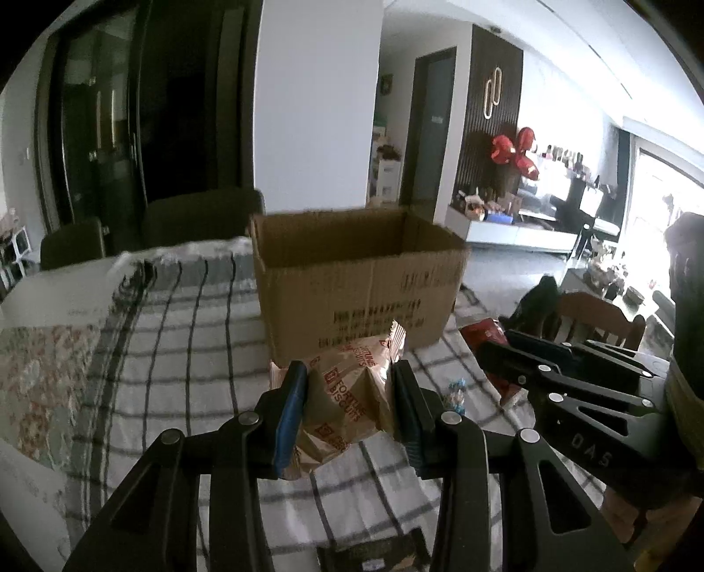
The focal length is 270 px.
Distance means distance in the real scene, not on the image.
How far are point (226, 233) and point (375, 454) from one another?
0.616 meters

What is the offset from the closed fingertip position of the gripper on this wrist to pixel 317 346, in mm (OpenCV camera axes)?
(-33, 15, 152)

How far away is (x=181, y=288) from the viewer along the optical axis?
17.06 inches

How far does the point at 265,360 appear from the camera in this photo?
32.5 cm

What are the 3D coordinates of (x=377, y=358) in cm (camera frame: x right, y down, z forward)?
(1.2, 2.5, 11.4)

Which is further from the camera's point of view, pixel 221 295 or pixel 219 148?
pixel 219 148

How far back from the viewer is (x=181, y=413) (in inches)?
9.60

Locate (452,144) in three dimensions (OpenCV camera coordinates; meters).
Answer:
(0.975, -1.463, 2.114)

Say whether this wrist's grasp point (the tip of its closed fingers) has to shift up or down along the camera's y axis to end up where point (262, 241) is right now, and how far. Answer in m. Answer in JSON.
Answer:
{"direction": "up", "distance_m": 0.110}

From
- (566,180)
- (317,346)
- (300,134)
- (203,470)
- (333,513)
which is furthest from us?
(566,180)

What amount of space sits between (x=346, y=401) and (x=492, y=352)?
0.301 ft

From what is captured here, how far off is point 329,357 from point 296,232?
262 millimetres

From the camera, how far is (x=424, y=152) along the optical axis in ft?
9.141

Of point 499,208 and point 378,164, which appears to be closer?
point 499,208

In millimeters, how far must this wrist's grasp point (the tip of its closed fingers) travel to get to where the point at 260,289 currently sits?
140

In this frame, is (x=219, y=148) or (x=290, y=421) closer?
(x=290, y=421)

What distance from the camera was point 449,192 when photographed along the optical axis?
2.318m

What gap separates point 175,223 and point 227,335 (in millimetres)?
457

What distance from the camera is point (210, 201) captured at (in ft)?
2.013

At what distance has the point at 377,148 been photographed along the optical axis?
3.323 meters

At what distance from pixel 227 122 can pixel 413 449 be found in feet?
5.036

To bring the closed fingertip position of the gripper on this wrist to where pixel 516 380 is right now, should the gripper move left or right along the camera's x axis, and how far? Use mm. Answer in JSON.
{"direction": "right", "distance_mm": 87}

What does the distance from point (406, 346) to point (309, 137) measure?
46.67 inches

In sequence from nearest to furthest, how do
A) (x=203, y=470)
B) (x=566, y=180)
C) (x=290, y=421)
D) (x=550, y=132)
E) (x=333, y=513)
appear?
(x=203, y=470) → (x=290, y=421) → (x=333, y=513) → (x=550, y=132) → (x=566, y=180)

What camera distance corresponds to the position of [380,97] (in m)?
3.338

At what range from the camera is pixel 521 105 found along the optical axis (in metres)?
1.753

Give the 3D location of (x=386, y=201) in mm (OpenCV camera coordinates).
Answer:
(505, -1314, 3459)
